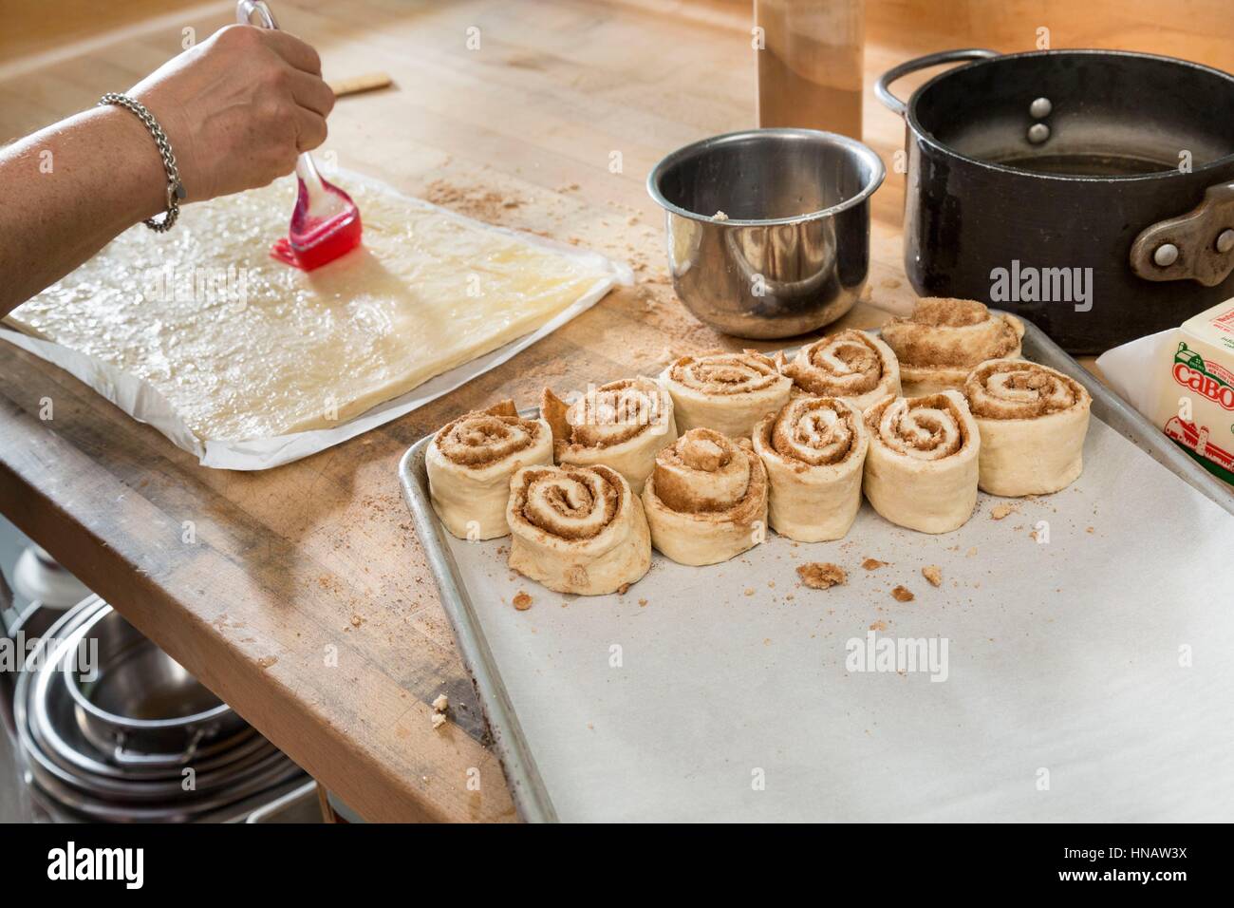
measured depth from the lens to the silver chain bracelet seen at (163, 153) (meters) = 0.887
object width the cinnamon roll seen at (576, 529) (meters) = 0.060
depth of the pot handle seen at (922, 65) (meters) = 0.947
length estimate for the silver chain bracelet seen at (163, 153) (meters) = 0.067
